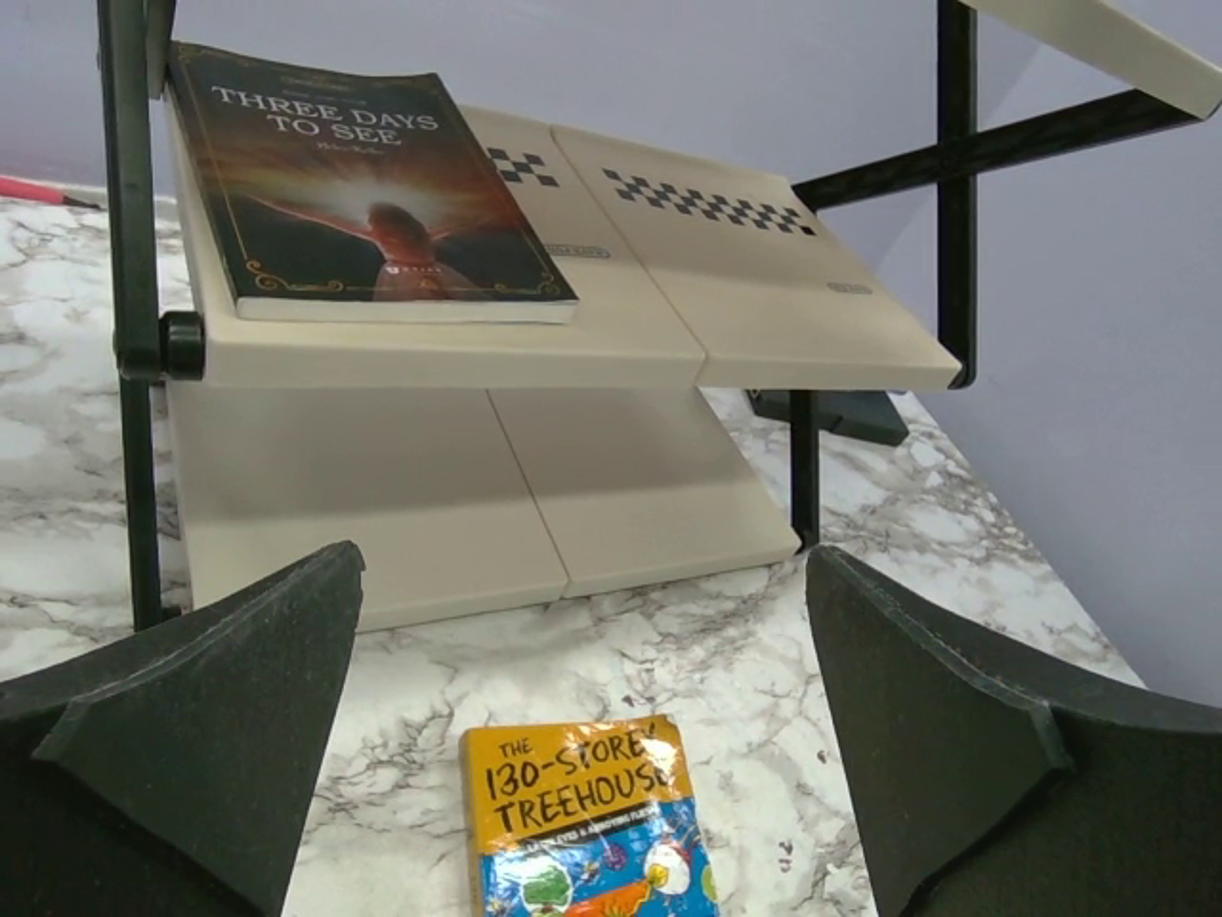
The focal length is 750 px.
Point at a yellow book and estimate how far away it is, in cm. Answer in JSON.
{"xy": [583, 826], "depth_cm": 41.2}
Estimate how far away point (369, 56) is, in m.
0.653
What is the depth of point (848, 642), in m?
0.123
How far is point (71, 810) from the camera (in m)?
0.070
